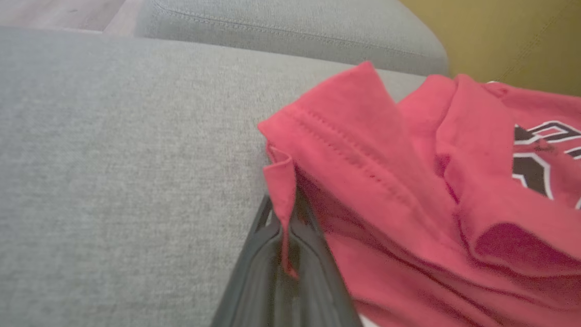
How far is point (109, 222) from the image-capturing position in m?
0.090

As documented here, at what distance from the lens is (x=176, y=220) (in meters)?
0.096

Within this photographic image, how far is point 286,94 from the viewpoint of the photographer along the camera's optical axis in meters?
0.175

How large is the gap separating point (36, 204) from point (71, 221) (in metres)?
0.016

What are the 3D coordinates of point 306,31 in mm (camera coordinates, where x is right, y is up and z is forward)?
(24, 198, 383)

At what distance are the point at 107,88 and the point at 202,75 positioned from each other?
0.057 meters

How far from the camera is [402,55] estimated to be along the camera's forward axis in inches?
17.28

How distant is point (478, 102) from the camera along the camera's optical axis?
17.1cm

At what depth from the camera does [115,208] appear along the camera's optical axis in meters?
0.094

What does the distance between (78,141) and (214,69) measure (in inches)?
3.89

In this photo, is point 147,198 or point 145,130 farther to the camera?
point 145,130

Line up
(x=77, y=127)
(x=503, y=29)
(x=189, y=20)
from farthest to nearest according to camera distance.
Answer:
(x=503, y=29), (x=189, y=20), (x=77, y=127)

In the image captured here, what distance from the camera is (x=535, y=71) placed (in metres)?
0.440

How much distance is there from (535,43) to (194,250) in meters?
0.593

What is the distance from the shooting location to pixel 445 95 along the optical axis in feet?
0.564

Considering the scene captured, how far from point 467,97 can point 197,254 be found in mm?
189

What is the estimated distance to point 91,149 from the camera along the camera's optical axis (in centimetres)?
11.0

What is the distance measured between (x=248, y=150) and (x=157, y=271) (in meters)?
0.068

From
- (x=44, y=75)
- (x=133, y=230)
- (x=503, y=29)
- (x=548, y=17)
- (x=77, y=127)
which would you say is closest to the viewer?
(x=133, y=230)

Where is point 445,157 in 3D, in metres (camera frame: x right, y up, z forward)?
(0.080, 0.003, 0.131)

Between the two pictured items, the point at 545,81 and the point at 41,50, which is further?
the point at 545,81

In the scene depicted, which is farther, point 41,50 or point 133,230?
point 41,50

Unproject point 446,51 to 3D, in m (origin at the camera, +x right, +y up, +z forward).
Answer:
(0.324, 0.231, 0.528)
